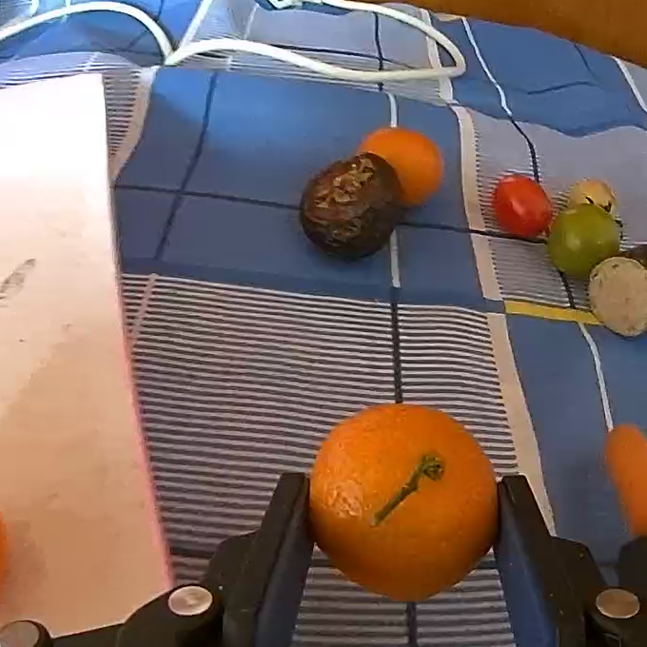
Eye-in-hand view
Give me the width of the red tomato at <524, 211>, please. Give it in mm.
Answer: Something like 28 mm.
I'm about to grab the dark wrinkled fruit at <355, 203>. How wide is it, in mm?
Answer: 41 mm or so.
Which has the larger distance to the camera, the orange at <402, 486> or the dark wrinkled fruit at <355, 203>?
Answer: The dark wrinkled fruit.
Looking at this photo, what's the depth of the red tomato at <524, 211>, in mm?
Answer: Somewhere near 253 mm.
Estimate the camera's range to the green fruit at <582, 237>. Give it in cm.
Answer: Depth: 23.8 cm.
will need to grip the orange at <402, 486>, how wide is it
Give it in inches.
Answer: Probably around 1.4 in.
